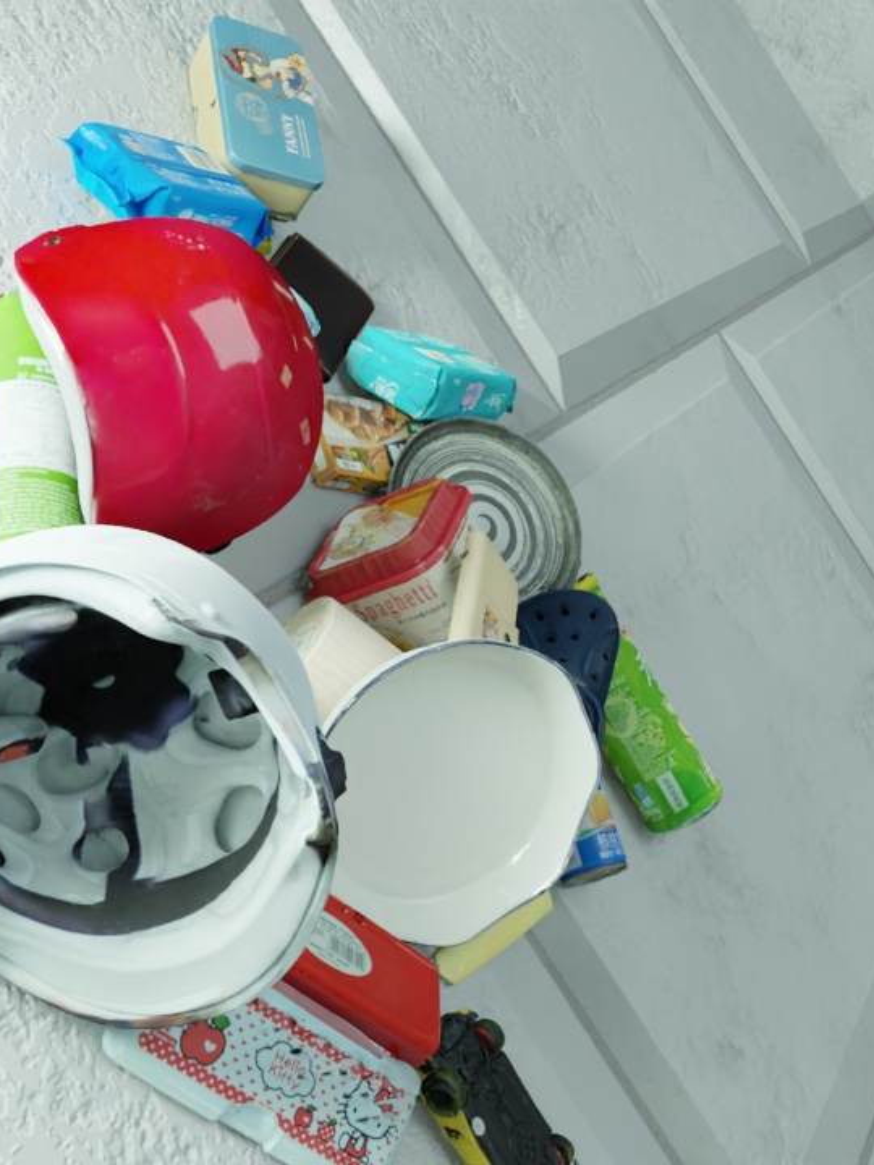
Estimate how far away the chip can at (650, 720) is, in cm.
123.0
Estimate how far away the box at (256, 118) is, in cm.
121.3
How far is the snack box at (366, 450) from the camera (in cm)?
118.0
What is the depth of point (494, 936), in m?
1.017
